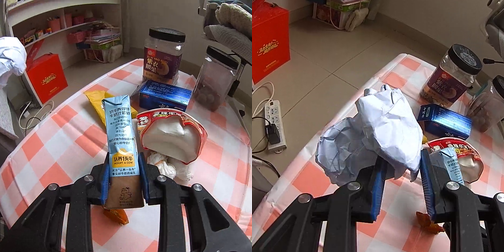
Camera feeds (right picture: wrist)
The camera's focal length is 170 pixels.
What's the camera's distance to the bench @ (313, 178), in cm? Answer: 27.1
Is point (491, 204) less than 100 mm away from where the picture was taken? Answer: yes
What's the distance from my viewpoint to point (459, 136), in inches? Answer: 14.1
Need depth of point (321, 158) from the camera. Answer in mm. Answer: 116
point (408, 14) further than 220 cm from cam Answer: no
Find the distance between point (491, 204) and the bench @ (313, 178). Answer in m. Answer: 0.277
